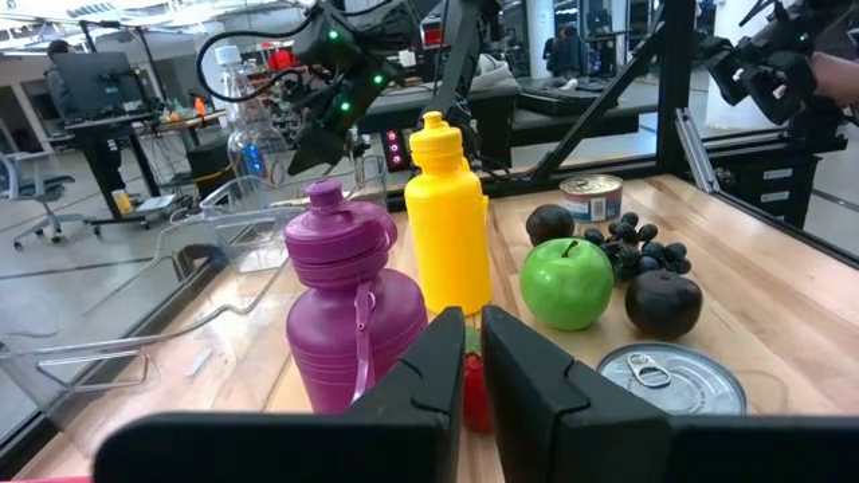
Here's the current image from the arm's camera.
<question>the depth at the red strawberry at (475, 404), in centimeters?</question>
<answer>The depth is 29 centimeters.</answer>
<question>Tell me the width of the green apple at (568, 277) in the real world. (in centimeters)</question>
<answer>I'd estimate 8 centimeters.</answer>
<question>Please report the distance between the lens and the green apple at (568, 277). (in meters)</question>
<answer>About 0.36 meters.</answer>
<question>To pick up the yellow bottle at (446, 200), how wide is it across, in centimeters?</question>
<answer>7 centimeters</answer>
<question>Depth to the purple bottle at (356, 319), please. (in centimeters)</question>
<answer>Roughly 20 centimeters from the viewpoint.</answer>
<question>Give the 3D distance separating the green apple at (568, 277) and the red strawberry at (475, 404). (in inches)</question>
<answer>Just about 5 inches.</answer>
